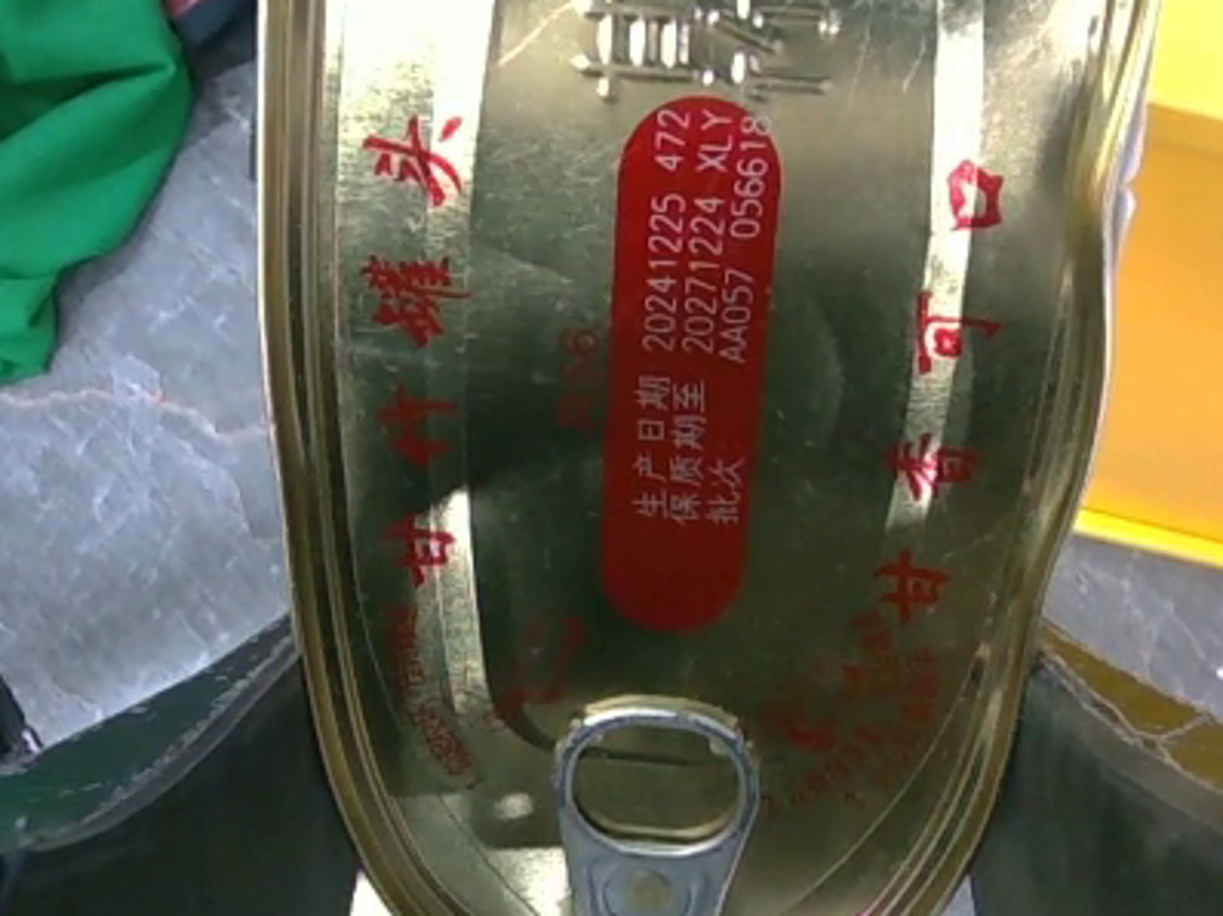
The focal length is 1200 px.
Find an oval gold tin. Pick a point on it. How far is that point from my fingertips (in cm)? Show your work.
Where the fingertips would meet: pixel (661, 610), depth ~ 14.9 cm
Oval gold tin: pixel (677, 348), depth ~ 9.9 cm
Forward = object depth - fingertip depth = 9.9 - 14.9 = -5.0 cm
Right of the fingertips ~ 0.2 cm
Down from the fingertips ~ -2.7 cm
Distance = sqrt(forward**2 + right**2 + down**2) = sqrt((-5.0)**2 + 0.2**2 + (-2.7)**2) = 5.7 cm
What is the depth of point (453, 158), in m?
0.094
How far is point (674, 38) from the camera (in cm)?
9.1
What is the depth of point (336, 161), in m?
0.094
